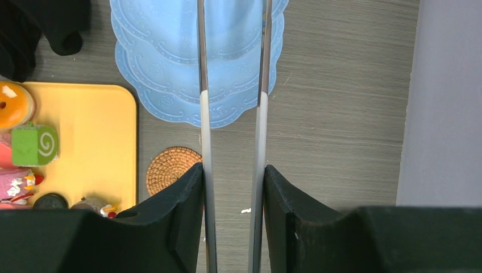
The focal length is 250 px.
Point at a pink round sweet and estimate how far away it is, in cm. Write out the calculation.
Position in the image: (14, 184)
Edges: (15, 169), (15, 195)
Size in pixels = 195 - 169 = 26 px
True size: about 3.8 cm
Distance = focal length * true size / size in pixels = 250 * 3.8 / 26 = 36.5 cm
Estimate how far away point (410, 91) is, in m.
0.459
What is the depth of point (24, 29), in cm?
35.3
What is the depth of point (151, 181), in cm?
40.4
